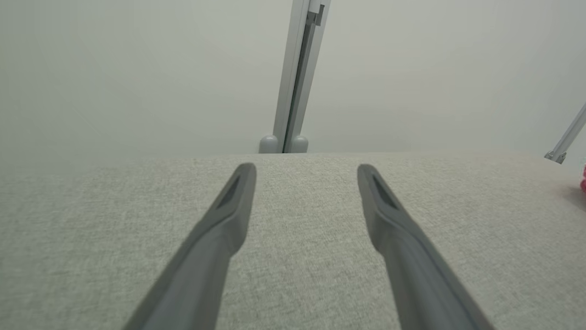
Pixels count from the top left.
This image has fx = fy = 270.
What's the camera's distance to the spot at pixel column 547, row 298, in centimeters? I'd say 16.5cm.
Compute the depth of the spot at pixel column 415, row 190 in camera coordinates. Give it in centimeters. Somewhere near 27.1cm.
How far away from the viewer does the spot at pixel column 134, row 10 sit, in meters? It's roughly 0.396m from the lens.
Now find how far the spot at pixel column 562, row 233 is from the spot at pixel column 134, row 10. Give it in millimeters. Close to 587mm.
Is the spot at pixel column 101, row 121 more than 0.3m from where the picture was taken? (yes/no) Yes
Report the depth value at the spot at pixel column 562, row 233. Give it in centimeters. Around 22.8cm.
